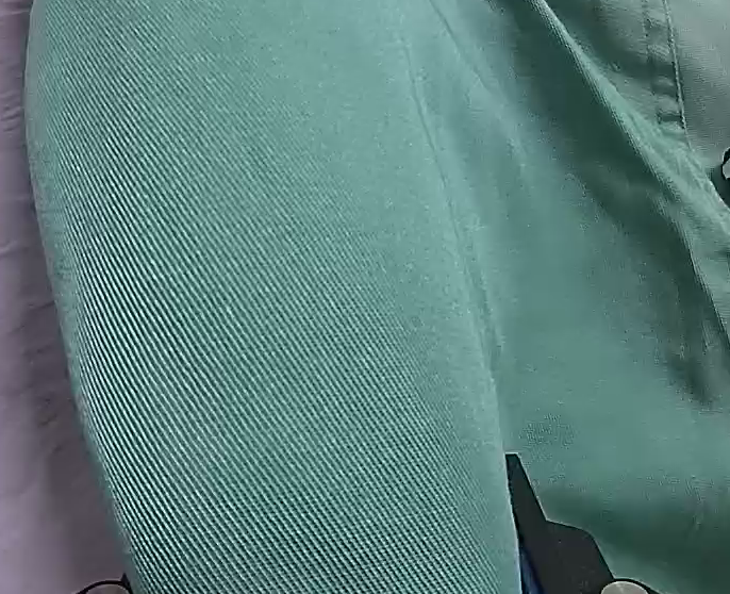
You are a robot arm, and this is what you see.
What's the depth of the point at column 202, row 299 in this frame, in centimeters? Roughly 8.3 cm.
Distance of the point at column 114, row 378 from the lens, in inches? Roughly 3.1 in.
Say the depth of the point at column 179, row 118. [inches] Roughly 3.5 in.
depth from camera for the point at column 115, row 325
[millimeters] Roughly 81 mm.
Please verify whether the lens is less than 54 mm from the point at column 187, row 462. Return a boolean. False
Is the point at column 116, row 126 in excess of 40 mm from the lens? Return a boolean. True
